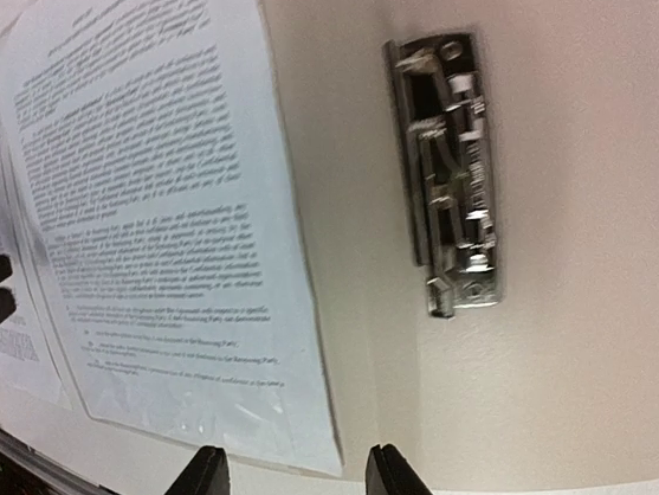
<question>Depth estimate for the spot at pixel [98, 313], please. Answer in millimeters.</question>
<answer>Depth: 224 millimeters.</answer>
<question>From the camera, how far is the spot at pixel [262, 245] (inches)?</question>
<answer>7 inches or so.</answer>
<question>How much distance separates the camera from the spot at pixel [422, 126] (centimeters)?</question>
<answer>Depth: 14 centimeters.</answer>
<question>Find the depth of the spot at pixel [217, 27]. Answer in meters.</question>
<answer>Roughly 0.15 meters from the viewpoint.</answer>
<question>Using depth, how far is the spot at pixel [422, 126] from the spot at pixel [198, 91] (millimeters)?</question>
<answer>roughly 96 millimeters</answer>
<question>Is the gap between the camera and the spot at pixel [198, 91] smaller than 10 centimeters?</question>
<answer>No</answer>
